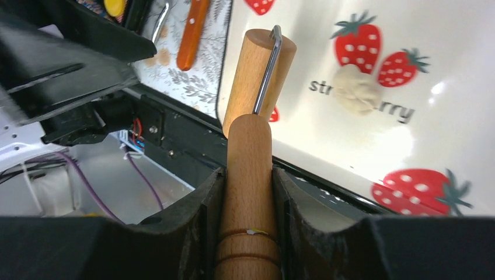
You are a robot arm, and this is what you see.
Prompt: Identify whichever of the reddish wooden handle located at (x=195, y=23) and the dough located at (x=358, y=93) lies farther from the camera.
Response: reddish wooden handle

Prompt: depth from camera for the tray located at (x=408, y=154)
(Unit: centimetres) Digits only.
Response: 25.7

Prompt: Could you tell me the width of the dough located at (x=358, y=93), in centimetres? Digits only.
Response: 5.4

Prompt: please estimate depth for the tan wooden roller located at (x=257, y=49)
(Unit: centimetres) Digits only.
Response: 17.4

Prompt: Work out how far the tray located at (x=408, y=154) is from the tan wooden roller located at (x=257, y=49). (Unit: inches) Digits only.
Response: 7.6

